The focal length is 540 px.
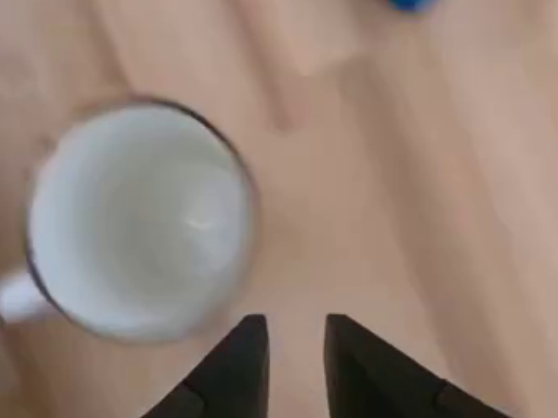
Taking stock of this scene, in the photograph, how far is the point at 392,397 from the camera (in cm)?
7.3

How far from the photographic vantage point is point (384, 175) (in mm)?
322

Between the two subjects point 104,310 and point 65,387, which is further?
point 65,387

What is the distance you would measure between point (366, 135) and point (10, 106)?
22.7 cm

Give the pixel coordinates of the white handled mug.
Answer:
[144,222]

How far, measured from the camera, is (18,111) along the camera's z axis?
0.340m

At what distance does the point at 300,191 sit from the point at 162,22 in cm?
13.5

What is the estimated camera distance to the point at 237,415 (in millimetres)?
64

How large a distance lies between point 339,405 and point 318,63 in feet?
0.857

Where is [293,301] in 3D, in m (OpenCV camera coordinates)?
(0.009, 0.057, 0.324)

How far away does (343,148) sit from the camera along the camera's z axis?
1.062 ft

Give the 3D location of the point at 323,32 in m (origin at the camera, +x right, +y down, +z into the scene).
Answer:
(0.026, -0.105, 0.326)

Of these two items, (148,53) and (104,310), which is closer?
(104,310)

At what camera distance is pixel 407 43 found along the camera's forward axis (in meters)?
0.322

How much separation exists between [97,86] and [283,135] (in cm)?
12.2

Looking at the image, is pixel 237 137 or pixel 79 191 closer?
pixel 79 191

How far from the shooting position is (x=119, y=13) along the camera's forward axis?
33.6 cm

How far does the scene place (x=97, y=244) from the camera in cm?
20.9
